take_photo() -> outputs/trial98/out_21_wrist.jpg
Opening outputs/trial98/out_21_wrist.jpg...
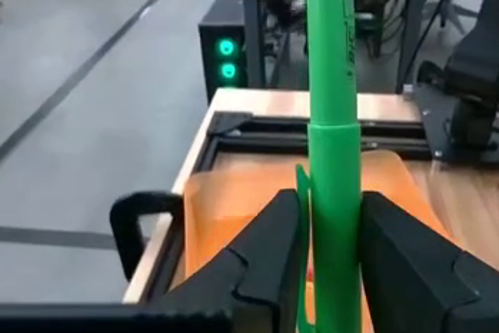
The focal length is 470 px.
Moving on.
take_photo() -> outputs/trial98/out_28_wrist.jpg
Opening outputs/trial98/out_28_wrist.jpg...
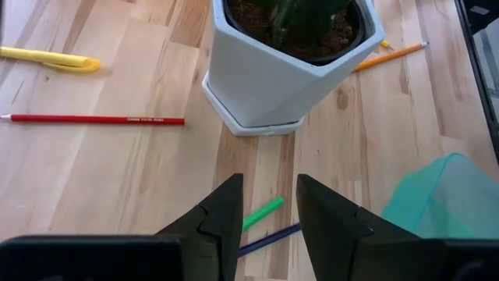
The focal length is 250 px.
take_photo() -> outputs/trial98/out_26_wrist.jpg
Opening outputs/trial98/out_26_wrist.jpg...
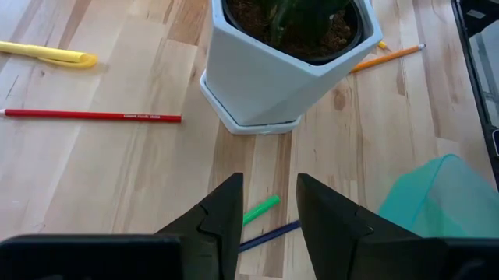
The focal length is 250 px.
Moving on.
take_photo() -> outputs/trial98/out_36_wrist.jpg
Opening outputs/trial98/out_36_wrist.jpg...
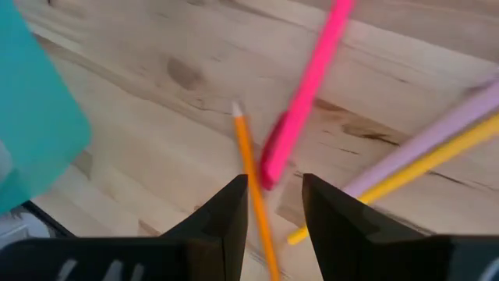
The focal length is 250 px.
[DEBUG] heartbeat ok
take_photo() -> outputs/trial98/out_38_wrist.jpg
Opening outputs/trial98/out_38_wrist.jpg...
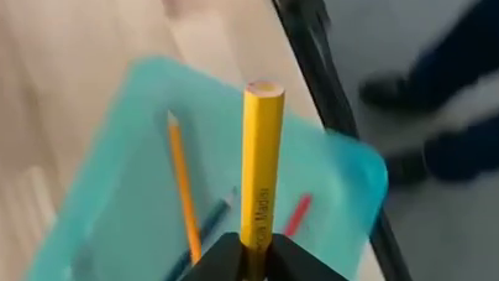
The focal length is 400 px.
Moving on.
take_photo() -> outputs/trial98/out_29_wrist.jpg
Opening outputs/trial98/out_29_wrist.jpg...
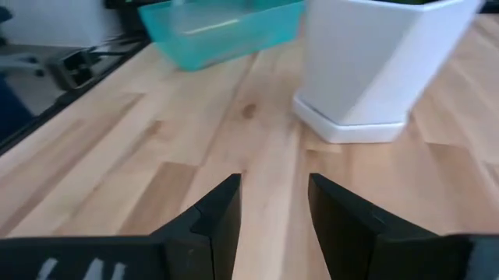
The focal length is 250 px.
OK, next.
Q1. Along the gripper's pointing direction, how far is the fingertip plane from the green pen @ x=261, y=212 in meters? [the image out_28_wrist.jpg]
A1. Along the tool axis, the green pen @ x=261, y=212 sits beyond the tool tip by 0.122 m.

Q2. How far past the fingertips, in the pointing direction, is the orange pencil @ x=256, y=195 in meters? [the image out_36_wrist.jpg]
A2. Depth-wise, along the approach, the orange pencil @ x=256, y=195 lies in front of the fingers by 0.062 m.

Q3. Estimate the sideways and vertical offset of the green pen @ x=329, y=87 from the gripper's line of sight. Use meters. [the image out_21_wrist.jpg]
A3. Aiming the tool tip at the green pen @ x=329, y=87 without moving forward requires 0.003 m left and 0.031 m up.

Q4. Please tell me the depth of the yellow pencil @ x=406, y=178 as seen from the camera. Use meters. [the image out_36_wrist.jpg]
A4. From where the picture was taken, the yellow pencil @ x=406, y=178 is about 0.137 m away.

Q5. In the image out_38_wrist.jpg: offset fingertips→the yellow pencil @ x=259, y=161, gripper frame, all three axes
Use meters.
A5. The fingertips will meet the yellow pencil @ x=259, y=161 after a gripper-frame move of 0.002 m left, 0.029 m up and 0.010 m back.

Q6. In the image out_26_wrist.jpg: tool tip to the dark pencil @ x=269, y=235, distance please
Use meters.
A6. Distance from the claw tips to the dark pencil @ x=269, y=235 is estimated at 0.165 m.

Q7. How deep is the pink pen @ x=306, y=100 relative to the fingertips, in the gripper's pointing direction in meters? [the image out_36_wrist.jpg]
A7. For the fingertips to be even with the pink pen @ x=306, y=100, the arm must advance 0.053 m.

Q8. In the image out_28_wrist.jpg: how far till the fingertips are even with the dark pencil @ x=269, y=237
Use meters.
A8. The approach depth from the fingertips to the dark pencil @ x=269, y=237 is about 0.111 m.

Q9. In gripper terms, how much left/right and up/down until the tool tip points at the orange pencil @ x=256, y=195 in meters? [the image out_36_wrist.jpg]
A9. The in-plane displacement between the gripper axis and the orange pencil @ x=256, y=195 amounts to 0.009 m left and 0.046 m down.

